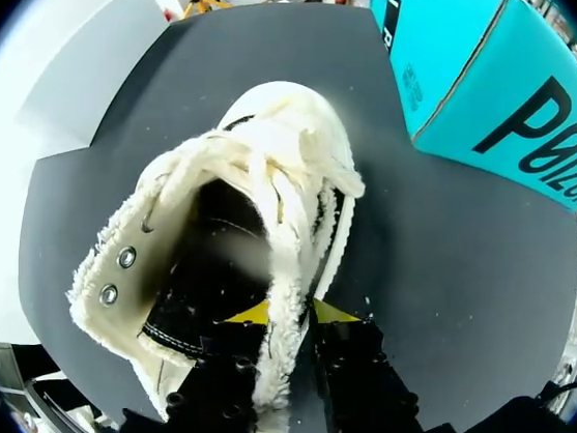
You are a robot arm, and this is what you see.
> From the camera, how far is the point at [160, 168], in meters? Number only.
0.074
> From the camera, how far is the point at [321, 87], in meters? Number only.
0.175
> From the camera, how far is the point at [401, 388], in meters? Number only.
0.046
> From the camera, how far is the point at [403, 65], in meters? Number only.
0.146
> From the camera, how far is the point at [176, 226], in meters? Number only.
0.090
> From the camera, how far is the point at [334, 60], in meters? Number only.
0.182
